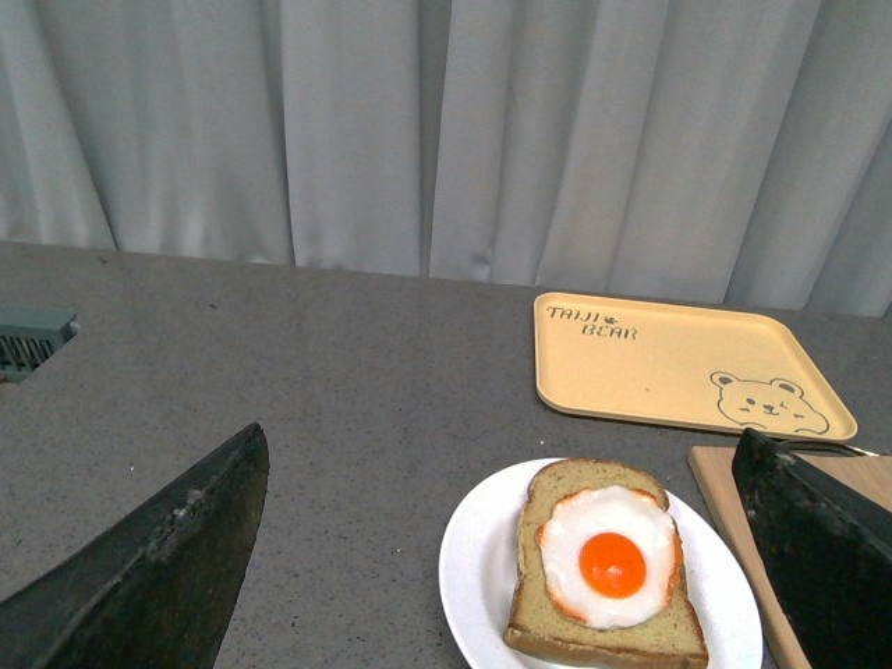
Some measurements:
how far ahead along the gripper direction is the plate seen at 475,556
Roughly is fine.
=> The gripper's remaining advance to be level with the plate seen at 475,556 is 0.17 metres.
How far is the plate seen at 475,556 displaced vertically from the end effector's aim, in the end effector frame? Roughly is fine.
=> The gripper-frame vertical offset from the gripper line to the plate seen at 475,556 comes out to 0.24 metres down.
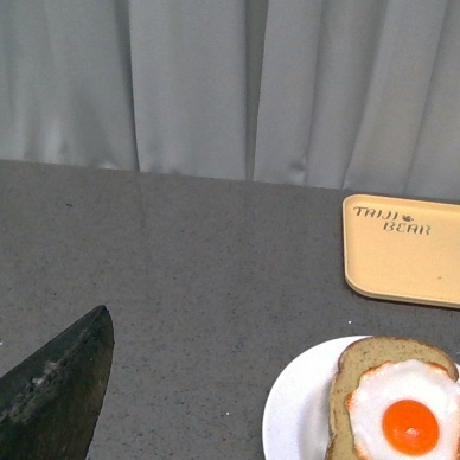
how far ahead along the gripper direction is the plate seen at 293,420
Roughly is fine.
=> The gripper's remaining advance to be level with the plate seen at 293,420 is 0.17 metres.
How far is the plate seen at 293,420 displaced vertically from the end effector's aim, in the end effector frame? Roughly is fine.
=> The gripper-frame vertical offset from the gripper line to the plate seen at 293,420 comes out to 0.24 metres down.
